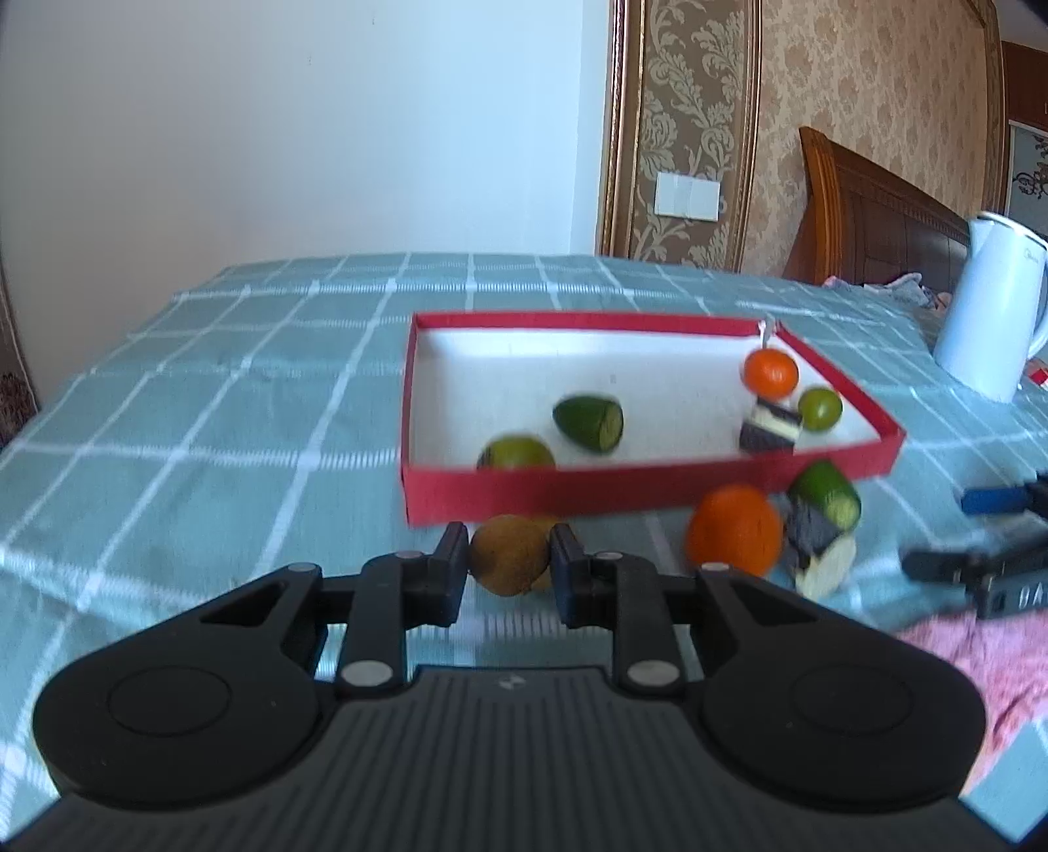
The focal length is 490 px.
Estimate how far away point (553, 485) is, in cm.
20.5
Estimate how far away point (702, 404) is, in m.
0.320
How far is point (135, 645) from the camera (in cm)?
5.3
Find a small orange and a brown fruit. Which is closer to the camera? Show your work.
Small orange: pixel (737, 527), depth ≈ 17.0 cm
Brown fruit: pixel (511, 545), depth ≈ 13.5 cm
Comparison: 13.5 < 17.0
Closer: brown fruit
